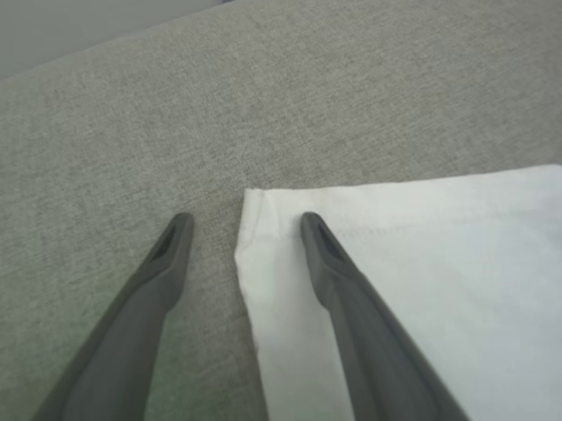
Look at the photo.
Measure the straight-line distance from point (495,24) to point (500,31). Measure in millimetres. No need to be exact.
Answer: From point (495,24) to point (500,31) it is 5 millimeters.
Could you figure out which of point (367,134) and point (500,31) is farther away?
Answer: When point (367,134) and point (500,31) are compared by camera distance, the farther is point (500,31).
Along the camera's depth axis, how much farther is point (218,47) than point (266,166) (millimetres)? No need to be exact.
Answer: Point (218,47) is farther from the camera than point (266,166) by 22 millimeters.
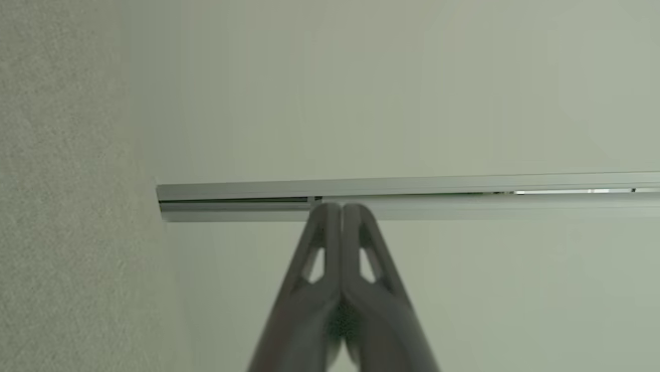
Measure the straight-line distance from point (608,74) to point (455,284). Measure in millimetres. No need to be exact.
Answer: From point (608,74) to point (455,284) it is 392 millimeters.
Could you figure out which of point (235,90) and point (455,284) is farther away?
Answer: When point (235,90) and point (455,284) are compared by camera distance, the farther is point (455,284).
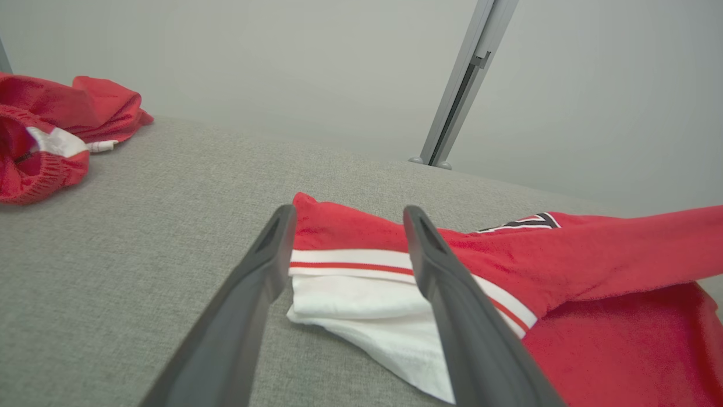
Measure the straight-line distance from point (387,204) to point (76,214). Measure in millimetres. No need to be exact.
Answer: From point (387,204) to point (76,214) it is 257 millimeters.
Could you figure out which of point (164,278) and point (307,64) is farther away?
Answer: When point (164,278) and point (307,64) are compared by camera distance, the farther is point (307,64).
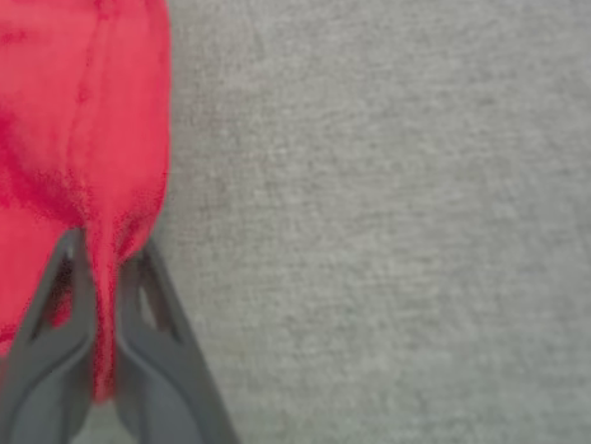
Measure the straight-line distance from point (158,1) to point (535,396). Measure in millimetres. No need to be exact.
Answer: From point (158,1) to point (535,396) it is 111 millimeters.
